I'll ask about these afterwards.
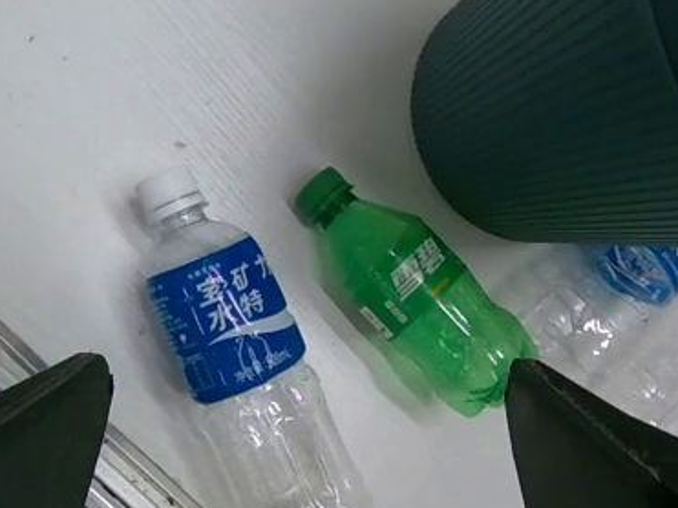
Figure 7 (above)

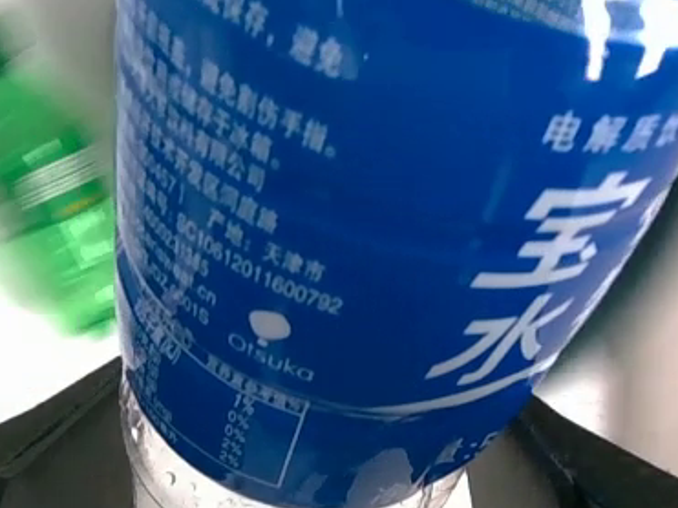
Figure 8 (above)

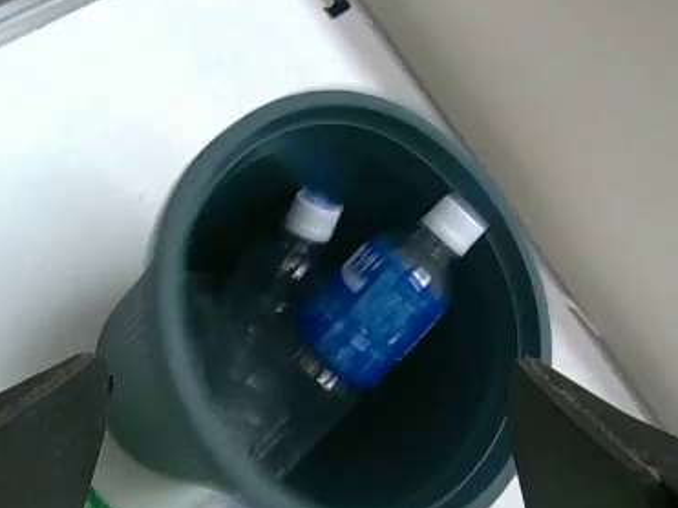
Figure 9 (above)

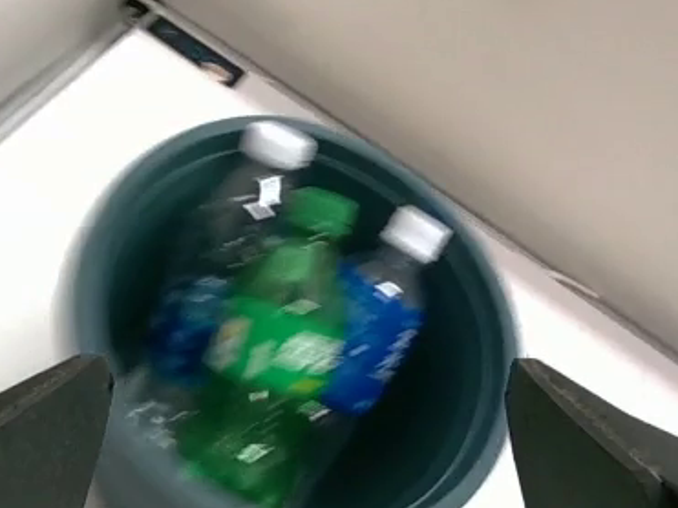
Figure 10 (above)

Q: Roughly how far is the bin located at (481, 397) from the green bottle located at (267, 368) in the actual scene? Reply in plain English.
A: Between the bin located at (481, 397) and the green bottle located at (267, 368), the distance is 11.9 cm.
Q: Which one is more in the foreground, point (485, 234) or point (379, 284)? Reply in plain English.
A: Between point (485, 234) and point (379, 284), the one closer to the camera is point (379, 284).
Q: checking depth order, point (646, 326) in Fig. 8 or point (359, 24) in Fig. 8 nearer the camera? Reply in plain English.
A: Measured from the camera, the closer of point (646, 326) in Fig. 8 and point (359, 24) in Fig. 8 is point (359, 24) in Fig. 8.
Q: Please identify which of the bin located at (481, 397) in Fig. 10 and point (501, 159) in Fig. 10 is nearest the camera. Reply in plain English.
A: Of the bin located at (481, 397) in Fig. 10 and point (501, 159) in Fig. 10, nearest the camera position is the bin located at (481, 397) in Fig. 10.
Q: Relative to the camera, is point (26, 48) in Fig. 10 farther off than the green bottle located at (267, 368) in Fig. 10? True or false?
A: True.
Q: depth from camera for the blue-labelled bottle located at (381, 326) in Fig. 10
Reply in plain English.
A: In camera coordinates, the blue-labelled bottle located at (381, 326) in Fig. 10 has a depth of 38.2 cm.
